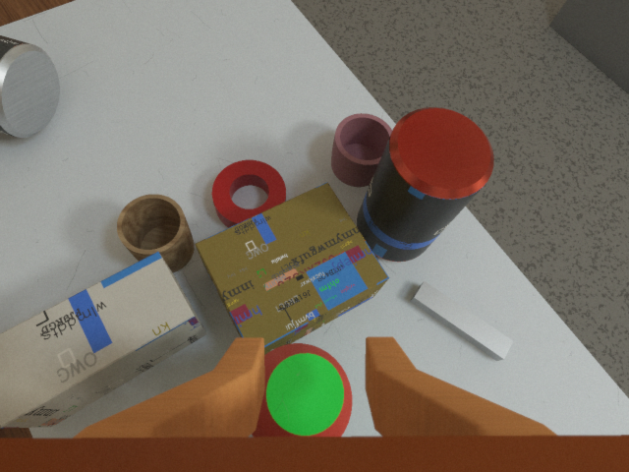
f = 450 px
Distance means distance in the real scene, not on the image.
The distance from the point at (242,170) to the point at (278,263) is 0.103 m.
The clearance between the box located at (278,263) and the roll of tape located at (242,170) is 0.006 m.
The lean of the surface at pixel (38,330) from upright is 90°.
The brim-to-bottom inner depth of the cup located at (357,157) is 0.036 m.
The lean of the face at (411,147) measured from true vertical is 90°.
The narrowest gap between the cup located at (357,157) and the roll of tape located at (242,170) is 0.048 m.
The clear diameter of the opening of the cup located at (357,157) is 0.042 m.
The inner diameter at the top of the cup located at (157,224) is 0.040 m.
